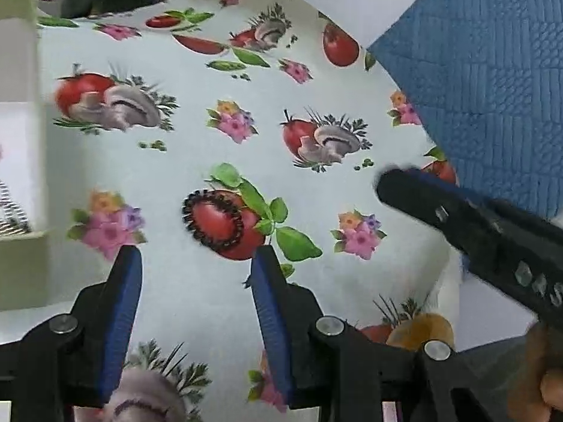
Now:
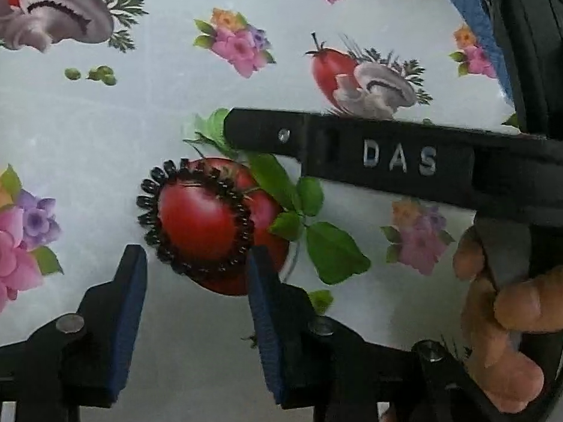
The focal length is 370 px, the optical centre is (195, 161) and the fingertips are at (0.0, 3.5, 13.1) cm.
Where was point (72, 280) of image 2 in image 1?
[152, 246]
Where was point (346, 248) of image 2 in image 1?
[304, 242]
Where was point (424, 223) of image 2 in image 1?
[363, 227]
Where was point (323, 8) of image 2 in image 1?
[294, 89]
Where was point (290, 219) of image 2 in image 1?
[265, 223]
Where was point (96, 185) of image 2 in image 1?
[162, 201]
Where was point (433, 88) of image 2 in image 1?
[373, 137]
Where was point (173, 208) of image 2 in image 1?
[201, 214]
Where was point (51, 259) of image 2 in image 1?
[141, 236]
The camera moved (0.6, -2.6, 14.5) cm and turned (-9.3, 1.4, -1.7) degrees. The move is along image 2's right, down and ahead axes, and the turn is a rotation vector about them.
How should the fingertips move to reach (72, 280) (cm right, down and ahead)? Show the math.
In image 1: (152, 246)
Lens distortion: large, but it has little effect on this depth
Without the rotation = (152, 246) rotated by (9.3, -1.4, 1.7) degrees = (142, 183)
Parallax in y = 183 − 280 = -97 px
Pixels from centre = 183 − 161 = 22 px
Depth = (focal length × move down − pixels from centre × move ahead) / parallax = (370 × (-2.6) − 22 × 14.5) / (-97) = (-962 − 319) / (-97) = -1281 / (-97) = 13.2 cm
Right of the camera ≈ -4.7 cm
Down from the camera ≈ 4.6 cm
Offset = (right, down, depth) − fingertips = (-4.7, 4.6, 13.2) − (0.0, 3.5, 13.1) = (-4.7, 1.1, 0.1) cm
Would closing now pinch that exact spot? maybe
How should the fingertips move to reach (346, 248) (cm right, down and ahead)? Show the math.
In image 1: (304, 242)
Lens distortion: large, but it has little effect on this depth
Without the rotation = (304, 242) rotated by (9.3, -1.4, 1.7) degrees = (290, 183)
Parallax in y = 183 − 248 = -65 px
Pixels from centre = 183 − 161 = 22 px
Depth = (focal length × move down − pixels from centre × move ahead) / parallax = (370 × (-2.6) − 22 × 14.5) / (-65) = (-962 − 319) / (-65) = -1281 / (-65) = 19.7 cm
Right of the camera ≈ 8.7 cm
Down from the camera ≈ 5.0 cm
Offset = (right, down, depth) − fingertips = (8.7, 5.0, 19.7) − (0.0, 3.5, 13.1) = (8.7, 1.5, 6.6) cm
Would closing now pinch that exact spot? no
